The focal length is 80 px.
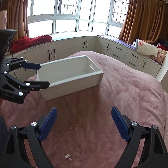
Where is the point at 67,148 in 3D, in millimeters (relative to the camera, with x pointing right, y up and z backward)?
(-58, -224, -204)

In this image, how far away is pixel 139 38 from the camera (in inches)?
49.57

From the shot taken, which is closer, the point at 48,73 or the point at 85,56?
the point at 48,73

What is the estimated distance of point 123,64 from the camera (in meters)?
0.58

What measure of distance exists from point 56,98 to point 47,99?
4.0 centimetres

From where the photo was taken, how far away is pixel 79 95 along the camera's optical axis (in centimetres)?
37.0

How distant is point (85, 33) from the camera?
1454 millimetres

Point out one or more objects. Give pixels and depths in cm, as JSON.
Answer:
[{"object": "red garment", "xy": [30, 41], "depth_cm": 68.2}]

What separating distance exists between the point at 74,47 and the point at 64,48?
0.20 metres

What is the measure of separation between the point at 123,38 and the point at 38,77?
6.338 feet

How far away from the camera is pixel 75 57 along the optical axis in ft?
1.41

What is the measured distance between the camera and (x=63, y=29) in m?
1.47

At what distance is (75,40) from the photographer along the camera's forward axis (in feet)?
3.73

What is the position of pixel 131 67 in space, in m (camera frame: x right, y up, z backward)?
(0.921, 0.332, -1.312)

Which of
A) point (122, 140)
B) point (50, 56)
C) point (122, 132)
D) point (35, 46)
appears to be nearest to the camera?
point (122, 132)

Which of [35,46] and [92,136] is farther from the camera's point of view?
[35,46]

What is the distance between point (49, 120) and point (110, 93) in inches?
13.69

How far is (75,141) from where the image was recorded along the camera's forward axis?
22.6cm
